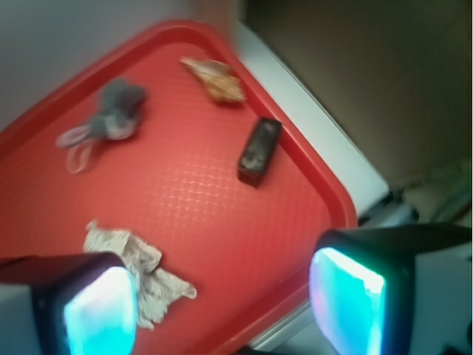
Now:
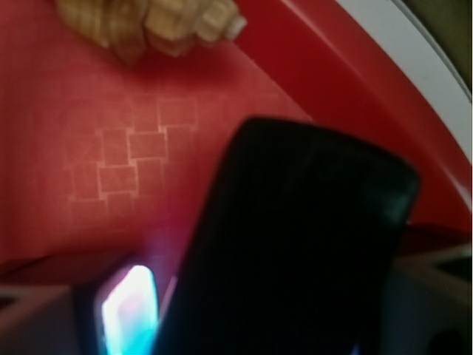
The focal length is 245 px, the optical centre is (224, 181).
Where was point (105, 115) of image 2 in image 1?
[207, 114]
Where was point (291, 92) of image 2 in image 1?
[258, 116]
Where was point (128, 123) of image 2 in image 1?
[212, 117]
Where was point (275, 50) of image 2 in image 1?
[254, 104]
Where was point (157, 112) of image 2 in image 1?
[220, 116]
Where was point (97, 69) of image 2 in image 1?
[208, 103]
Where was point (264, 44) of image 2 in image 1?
[251, 102]
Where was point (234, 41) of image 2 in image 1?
[245, 101]
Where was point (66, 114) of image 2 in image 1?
[197, 112]
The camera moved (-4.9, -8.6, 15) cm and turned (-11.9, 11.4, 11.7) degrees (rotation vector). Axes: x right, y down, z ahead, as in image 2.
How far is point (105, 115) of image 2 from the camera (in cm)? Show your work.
Same point in image 1: (207, 114)
Lens distortion: small
Without the rotation = (207, 114) rotated by (11.9, -11.4, -11.7) degrees = (132, 62)
Parallax in y = 62 − 115 = -53 px
Pixels from centre = 62 − 181 = -119 px
Depth = (focal length × move down − pixels from centre × move ahead) / parallax = (245 × (-8.6) − (-119) × 15) / (-53) = (-2107 − (-1785)) / (-53) = -322 / (-53) = 6.1 cm
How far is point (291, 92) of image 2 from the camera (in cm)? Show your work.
Same point in image 1: (258, 116)
Lens distortion: small
Without the rotation = (258, 116) rotated by (11.9, -11.4, -11.7) degrees = (189, 57)
Parallax in x = 189 − 291 = -102 px
Pixels from centre = 189 − 224 = -35 px
Depth = (focal length × move right − pixels from centre × move ahead) / parallax = (245 × (-4.9) − (-35) × 15) / (-102) = (-1200.5 − (-525)) / (-102) = -675.5 / (-102) = 6.6 cm
